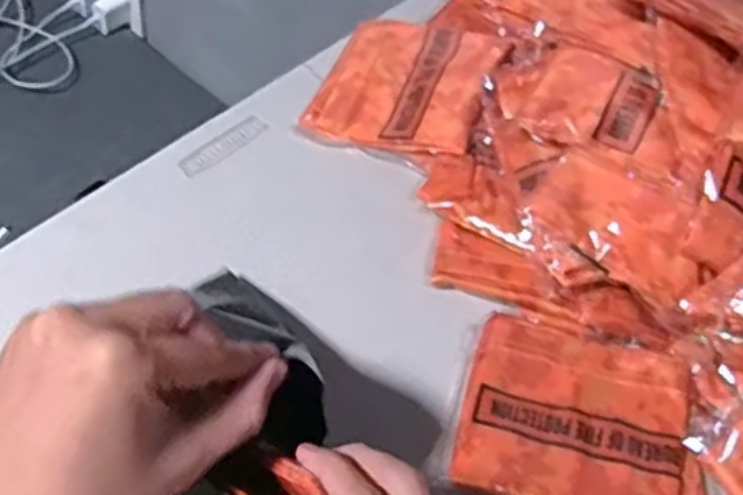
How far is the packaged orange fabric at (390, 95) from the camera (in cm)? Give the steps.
Edge pixels: (300, 128), (504, 44)
Real size ≈ 16.3 cm
Size in pixels = √((504 - 300)² + (128 - 44)²) = 221 px
Focal length ≈ 820 px
Distance = focal length · real size / size in pixels = 820 · 16.3 / 221 = 60.5 cm
